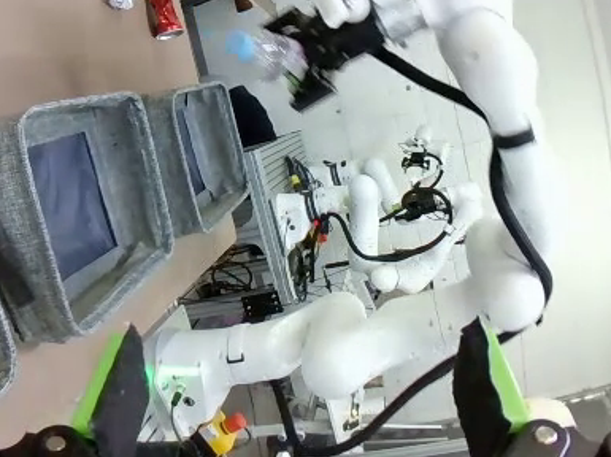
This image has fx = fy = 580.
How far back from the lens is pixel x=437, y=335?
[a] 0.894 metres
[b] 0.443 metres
a
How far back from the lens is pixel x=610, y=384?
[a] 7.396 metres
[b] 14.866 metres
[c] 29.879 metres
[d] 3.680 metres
d
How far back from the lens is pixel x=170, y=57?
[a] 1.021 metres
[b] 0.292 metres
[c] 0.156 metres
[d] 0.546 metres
a
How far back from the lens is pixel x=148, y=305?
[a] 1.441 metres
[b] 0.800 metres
b
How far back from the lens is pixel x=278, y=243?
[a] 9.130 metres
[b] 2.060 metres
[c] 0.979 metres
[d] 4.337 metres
b
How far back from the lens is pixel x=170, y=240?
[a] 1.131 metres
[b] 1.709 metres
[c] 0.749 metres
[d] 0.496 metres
c
